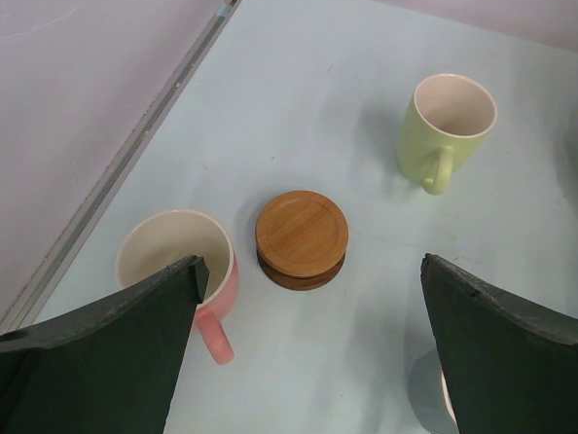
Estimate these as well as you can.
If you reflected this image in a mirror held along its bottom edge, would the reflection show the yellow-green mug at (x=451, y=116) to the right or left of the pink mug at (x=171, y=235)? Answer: Right
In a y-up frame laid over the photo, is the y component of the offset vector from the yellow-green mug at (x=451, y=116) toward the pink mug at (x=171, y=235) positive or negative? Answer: Negative
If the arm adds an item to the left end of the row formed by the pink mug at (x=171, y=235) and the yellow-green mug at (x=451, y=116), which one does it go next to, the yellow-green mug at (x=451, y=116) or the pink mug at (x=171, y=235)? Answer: The pink mug
